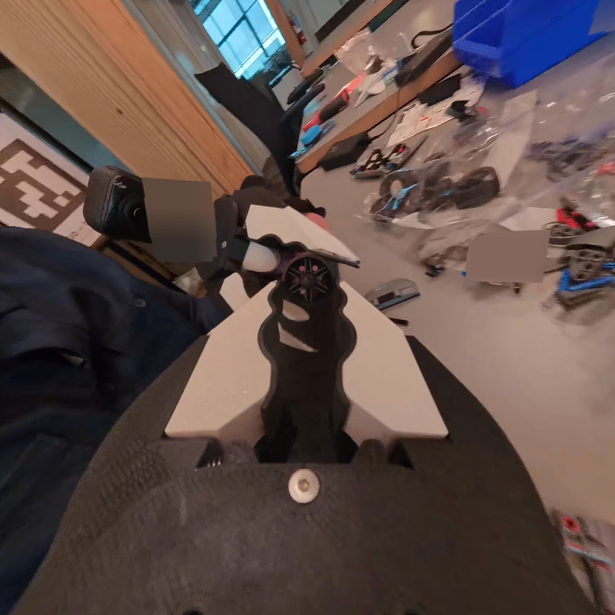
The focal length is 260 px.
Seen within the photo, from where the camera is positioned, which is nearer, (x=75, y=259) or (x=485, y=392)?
(x=485, y=392)

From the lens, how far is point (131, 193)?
0.172m

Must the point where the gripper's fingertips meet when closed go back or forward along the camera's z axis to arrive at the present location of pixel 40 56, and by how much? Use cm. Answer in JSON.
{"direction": "forward", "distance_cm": 30.4}

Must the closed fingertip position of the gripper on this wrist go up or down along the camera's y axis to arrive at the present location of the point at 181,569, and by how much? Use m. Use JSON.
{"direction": "down", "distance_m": 0.055}

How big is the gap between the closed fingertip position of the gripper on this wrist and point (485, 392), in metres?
0.150

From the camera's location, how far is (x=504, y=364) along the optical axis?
0.612 feet

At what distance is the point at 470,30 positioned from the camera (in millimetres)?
459

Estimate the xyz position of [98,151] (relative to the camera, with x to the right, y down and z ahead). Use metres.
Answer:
(-1.983, -1.476, 2.444)

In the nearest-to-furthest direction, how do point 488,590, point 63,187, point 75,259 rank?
point 488,590 < point 75,259 < point 63,187

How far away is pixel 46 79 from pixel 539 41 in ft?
2.629

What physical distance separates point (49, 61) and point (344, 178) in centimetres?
57.0

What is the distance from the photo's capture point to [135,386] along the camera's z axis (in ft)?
0.975

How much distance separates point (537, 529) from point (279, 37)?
21.871ft

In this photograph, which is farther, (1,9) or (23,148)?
(23,148)

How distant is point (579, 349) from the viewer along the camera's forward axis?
168 mm

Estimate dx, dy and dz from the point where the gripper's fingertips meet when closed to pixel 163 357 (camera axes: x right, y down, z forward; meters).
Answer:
(-0.187, 0.080, 0.182)

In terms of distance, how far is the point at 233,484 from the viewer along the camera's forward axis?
0.162ft

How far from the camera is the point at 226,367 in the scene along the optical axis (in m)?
0.079

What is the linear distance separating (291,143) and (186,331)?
1158 millimetres

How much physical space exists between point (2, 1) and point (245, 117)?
2.727 ft

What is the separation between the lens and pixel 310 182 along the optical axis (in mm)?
634

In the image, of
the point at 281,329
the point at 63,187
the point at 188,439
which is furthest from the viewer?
the point at 63,187

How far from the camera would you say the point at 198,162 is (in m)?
0.578

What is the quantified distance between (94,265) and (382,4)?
71.41 inches

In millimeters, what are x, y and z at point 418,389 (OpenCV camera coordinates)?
(32, 23, 74)

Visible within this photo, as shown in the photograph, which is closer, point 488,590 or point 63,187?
point 488,590

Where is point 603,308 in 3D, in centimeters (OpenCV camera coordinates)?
(19.8, 0.1, 17.3)
